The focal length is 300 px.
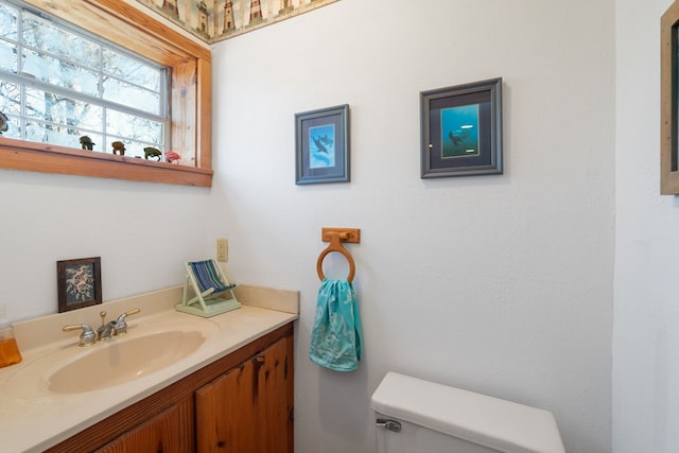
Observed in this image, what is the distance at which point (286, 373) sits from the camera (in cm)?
132

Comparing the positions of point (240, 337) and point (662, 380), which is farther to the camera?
point (240, 337)

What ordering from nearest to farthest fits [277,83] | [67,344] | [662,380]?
[662,380]
[67,344]
[277,83]

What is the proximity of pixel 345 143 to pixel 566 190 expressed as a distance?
0.77m

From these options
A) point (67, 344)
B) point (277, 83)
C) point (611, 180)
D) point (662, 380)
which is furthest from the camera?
point (277, 83)

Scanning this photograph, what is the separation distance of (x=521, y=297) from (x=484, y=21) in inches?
36.8

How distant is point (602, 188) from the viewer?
875mm

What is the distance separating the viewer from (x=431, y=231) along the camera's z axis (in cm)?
109

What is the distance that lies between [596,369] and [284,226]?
3.98ft

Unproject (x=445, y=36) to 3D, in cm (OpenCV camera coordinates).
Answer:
(38, -68, 105)

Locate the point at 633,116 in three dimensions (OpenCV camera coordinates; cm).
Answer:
(74, -28, 75)

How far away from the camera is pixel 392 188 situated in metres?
1.15

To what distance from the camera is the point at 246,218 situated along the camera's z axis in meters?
1.48

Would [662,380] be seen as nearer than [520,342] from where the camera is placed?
Yes

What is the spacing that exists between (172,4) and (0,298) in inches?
53.9

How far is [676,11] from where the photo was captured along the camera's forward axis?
0.52 metres

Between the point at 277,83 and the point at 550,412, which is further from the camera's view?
the point at 277,83

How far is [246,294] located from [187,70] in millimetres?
1196

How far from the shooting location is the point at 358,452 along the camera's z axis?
4.04 feet

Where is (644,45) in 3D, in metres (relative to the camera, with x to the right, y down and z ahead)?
(0.71, -0.42, 0.68)

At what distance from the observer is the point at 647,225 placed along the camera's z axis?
672mm

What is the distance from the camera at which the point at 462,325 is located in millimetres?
1054

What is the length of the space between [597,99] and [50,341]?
1.92 meters
